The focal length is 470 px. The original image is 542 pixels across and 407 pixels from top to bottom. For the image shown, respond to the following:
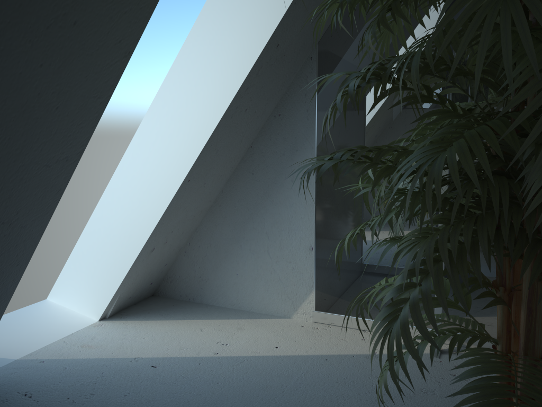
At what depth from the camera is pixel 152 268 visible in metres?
2.50

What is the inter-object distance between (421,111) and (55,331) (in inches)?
78.0

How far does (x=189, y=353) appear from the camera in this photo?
204 cm

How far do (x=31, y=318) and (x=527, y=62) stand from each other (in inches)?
96.1

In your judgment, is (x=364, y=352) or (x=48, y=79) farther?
(x=364, y=352)

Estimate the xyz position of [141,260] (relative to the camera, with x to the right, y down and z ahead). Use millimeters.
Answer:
(-641, 284, 2325)

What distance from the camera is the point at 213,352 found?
205 centimetres

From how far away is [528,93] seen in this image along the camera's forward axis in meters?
0.51

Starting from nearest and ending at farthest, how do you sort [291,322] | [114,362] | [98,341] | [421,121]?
[421,121], [114,362], [98,341], [291,322]

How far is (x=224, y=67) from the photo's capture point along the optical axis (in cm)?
193

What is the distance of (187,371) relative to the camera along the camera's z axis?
6.18 ft

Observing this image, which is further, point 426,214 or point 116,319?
point 116,319

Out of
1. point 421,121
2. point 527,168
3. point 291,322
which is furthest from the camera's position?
point 291,322

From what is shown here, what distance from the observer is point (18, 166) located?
1.25m

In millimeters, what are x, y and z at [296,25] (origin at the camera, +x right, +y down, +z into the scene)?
(106, -731, 1932)

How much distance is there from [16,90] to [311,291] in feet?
5.47

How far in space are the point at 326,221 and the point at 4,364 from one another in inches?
60.4

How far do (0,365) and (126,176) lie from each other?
3.11ft

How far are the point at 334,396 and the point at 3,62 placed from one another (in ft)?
4.78

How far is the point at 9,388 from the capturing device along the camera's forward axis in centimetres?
176

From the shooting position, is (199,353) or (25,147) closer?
(25,147)

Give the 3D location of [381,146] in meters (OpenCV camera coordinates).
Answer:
(0.22, -0.11, 0.93)

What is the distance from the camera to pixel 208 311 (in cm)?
254
